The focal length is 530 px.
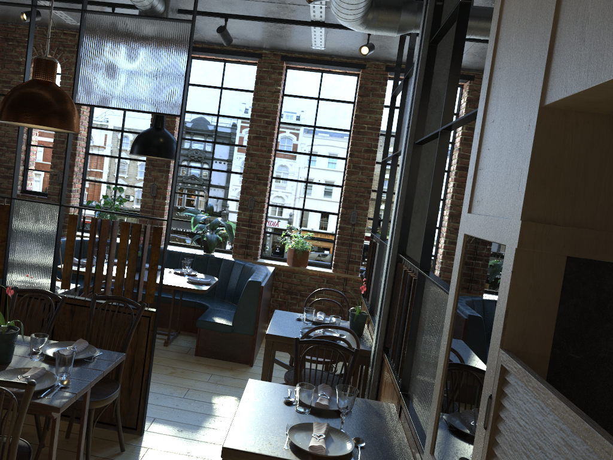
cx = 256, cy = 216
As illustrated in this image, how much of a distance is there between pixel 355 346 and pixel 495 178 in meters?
2.24

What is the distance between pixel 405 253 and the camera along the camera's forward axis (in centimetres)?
318

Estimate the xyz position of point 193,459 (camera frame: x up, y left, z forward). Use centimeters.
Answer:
(-149, 38, 324)

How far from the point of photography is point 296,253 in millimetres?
6213

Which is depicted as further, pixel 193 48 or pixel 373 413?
pixel 193 48

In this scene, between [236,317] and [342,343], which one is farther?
[236,317]

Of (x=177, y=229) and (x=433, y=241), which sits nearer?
(x=433, y=241)

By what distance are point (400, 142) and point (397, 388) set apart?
202cm

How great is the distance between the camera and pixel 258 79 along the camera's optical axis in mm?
6258

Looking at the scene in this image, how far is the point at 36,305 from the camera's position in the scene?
3205mm

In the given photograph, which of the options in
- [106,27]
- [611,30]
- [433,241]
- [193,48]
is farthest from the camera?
[193,48]

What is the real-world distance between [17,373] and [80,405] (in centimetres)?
55

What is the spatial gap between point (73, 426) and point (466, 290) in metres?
2.81

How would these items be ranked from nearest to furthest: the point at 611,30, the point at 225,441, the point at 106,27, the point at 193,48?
the point at 611,30 → the point at 225,441 → the point at 106,27 → the point at 193,48

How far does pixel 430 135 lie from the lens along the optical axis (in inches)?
105

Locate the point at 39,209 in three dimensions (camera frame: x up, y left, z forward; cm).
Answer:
(5, 143, 349)

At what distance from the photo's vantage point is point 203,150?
666 cm

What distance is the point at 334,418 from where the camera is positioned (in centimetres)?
237

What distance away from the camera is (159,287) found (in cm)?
338

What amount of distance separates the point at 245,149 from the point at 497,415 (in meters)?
5.51

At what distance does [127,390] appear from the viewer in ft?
11.3

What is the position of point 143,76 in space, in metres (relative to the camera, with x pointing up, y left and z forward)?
(0.89, 0.72, 3.37)

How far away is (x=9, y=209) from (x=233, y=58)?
3702mm
